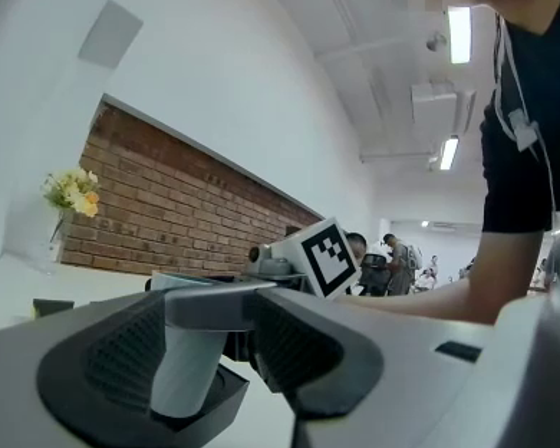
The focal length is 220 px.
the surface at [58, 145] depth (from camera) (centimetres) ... 39.5
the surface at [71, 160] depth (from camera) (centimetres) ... 44.3
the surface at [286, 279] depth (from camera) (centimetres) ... 18.8
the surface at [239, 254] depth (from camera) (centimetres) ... 152.2
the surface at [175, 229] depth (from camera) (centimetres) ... 103.4
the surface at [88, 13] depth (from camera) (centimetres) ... 28.5
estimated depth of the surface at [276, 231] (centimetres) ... 189.7
